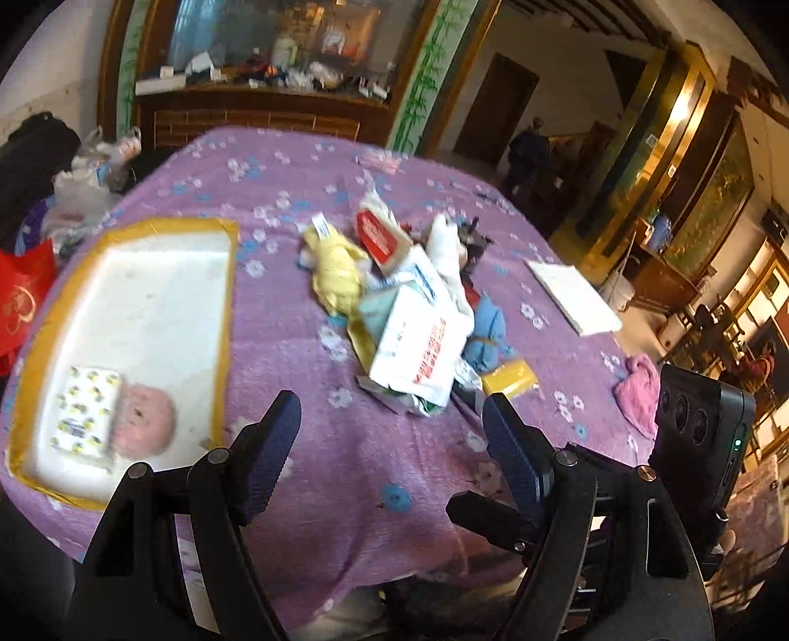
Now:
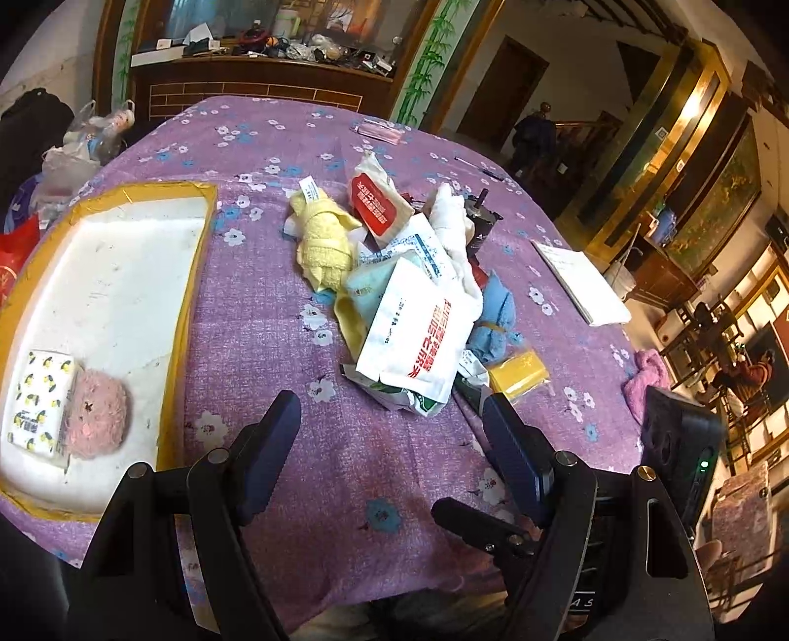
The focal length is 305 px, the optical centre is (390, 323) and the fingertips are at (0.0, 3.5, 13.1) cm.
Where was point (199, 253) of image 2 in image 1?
[227, 284]
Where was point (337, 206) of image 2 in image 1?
[346, 241]
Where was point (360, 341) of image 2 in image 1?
[370, 357]
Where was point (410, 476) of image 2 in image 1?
[416, 467]
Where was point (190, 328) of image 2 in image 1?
[225, 348]
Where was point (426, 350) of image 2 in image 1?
[426, 361]
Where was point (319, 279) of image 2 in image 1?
[333, 304]
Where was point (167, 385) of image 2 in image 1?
[209, 396]
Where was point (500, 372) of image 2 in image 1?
[492, 379]
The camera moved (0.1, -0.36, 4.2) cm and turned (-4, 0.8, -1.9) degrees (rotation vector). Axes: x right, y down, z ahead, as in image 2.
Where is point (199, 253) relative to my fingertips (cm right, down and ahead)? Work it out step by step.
Same point in image 1: (227, 284)
Lens distortion: too large to triangulate
Depth by eye ≈ 17.8 cm
Right of the camera ≈ -13.3 cm
Down from the camera ≈ -4.8 cm
From the fingertips = (right, down, depth) - fingertips = (-13.3, -4.8, 17.8) - (0.0, 3.5, 13.1) = (-13.3, -8.3, 4.7) cm
Between the fingers? no
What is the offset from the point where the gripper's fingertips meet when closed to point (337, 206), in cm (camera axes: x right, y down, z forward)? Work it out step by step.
Same point in image 1: (346, 241)
Lens distortion: too large to triangulate
Depth by eye ≈ 24.4 cm
Right of the camera ≈ -4.6 cm
Down from the camera ≈ -9.9 cm
From the fingertips = (right, down, depth) - fingertips = (-4.6, -9.9, 24.4) - (0.0, 3.5, 13.1) = (-4.6, -13.4, 11.3) cm
Between the fingers? no
